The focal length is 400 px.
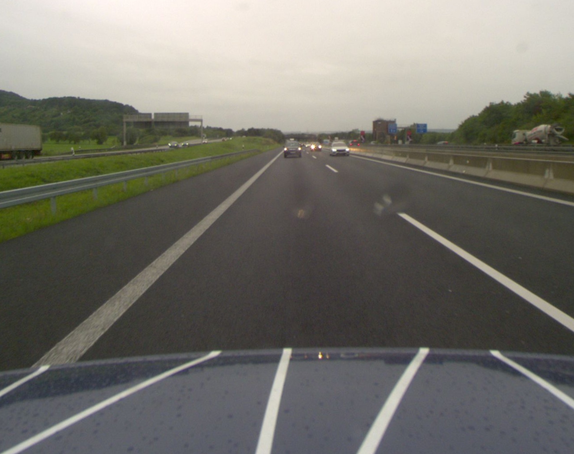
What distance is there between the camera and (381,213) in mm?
9229

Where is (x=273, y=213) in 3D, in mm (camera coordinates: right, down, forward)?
(-308, -359, 9625)

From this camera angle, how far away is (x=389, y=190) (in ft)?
42.6

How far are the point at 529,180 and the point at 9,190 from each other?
1573 centimetres

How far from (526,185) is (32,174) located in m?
16.8

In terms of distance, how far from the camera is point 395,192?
12.8 metres

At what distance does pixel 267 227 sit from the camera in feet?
26.3

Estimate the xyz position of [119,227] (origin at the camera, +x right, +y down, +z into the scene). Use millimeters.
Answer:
(-3494, -17, 8650)

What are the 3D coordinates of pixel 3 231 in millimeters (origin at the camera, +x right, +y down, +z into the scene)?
(-5759, 50, 8427)

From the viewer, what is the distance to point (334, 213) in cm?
937

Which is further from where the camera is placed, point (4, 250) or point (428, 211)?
point (428, 211)

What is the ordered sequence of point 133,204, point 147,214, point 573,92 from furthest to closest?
1. point 573,92
2. point 133,204
3. point 147,214

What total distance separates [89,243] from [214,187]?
27.6 feet

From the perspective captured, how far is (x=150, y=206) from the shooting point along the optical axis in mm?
11357

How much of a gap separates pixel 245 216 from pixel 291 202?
2.21 metres

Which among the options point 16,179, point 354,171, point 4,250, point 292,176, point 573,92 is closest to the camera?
point 4,250

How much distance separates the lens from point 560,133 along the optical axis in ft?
153

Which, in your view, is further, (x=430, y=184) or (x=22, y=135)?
(x=22, y=135)

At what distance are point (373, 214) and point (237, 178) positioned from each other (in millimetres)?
10742

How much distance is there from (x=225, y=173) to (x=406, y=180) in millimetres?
10620

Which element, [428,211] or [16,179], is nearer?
[428,211]

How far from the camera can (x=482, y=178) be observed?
14.9 metres

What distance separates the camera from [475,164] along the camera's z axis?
15.8 metres
